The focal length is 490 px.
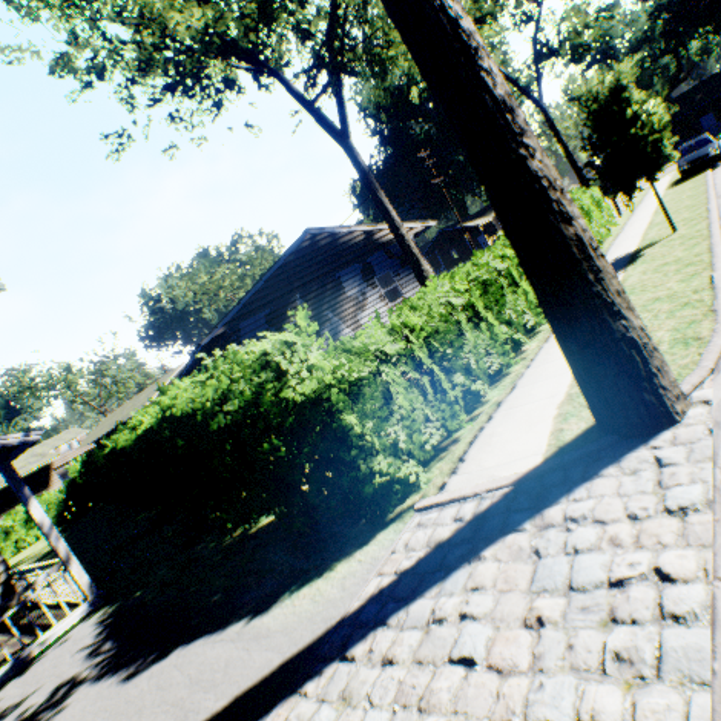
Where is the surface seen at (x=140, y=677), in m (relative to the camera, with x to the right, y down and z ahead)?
(-2.69, 3.90, 6.22)

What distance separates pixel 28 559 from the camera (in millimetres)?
25267

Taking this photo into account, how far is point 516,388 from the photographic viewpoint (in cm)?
825

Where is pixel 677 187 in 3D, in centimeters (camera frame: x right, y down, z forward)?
(1517, -826, 2272)

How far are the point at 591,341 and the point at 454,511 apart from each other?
7.95 feet

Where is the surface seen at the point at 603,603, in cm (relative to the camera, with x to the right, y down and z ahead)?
(165, 164, 327)

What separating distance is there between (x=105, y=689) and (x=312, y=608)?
325 centimetres

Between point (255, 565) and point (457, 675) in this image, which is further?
point (255, 565)

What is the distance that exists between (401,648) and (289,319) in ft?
58.7

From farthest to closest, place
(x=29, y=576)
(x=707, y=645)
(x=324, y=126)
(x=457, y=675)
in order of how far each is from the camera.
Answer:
1. (x=324, y=126)
2. (x=29, y=576)
3. (x=457, y=675)
4. (x=707, y=645)

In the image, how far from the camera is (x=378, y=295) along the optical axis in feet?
75.2

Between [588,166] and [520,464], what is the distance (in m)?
11.8

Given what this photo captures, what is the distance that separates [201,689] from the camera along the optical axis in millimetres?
5178

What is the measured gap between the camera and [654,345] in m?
4.88

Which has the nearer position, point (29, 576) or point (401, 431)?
point (401, 431)

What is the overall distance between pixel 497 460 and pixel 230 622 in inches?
153

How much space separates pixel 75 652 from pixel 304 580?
5001 millimetres

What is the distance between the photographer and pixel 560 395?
6.91 metres

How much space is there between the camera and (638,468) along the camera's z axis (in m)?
4.41

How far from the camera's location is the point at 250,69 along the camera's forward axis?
20.5m

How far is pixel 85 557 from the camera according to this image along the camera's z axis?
16.6m

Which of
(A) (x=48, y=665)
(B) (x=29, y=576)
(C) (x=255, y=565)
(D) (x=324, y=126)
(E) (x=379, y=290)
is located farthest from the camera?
(E) (x=379, y=290)
